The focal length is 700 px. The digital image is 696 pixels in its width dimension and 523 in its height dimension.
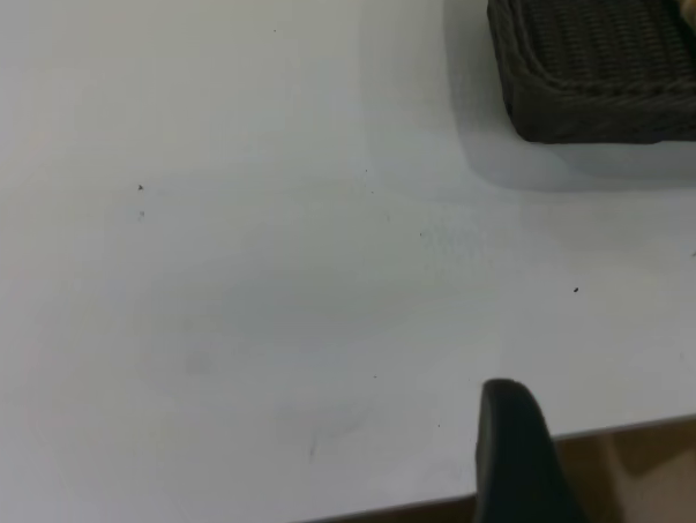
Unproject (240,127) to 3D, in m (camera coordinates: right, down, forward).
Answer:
(-0.076, -0.095, 0.506)

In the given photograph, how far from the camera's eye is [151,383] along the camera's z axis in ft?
1.391

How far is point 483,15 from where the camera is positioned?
559 millimetres

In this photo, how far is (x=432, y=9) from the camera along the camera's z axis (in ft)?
1.839

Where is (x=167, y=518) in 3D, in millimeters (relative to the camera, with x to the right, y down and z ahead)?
(-99, 142, 392)

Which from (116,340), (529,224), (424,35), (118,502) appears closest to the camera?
(118,502)

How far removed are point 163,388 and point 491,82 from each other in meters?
0.320

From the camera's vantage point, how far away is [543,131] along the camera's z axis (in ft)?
1.590

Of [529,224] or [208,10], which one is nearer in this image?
[529,224]

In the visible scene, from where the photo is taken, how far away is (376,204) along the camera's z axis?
482 mm

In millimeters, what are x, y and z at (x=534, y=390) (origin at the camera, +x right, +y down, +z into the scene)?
(114, 79, 430)

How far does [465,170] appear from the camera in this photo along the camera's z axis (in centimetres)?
49.7

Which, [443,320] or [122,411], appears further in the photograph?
[443,320]

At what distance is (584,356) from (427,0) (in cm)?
30.5

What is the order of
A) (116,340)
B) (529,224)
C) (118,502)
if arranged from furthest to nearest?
(529,224)
(116,340)
(118,502)

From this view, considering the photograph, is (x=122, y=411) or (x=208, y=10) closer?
(x=122, y=411)

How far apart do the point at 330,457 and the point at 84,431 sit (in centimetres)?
14.2

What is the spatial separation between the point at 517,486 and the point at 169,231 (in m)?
0.404

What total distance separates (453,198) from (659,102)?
0.460 ft

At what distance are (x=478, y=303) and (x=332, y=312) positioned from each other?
0.308 ft

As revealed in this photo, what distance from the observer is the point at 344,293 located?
453 millimetres

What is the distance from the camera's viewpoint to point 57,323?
439 mm

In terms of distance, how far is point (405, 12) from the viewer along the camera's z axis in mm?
558
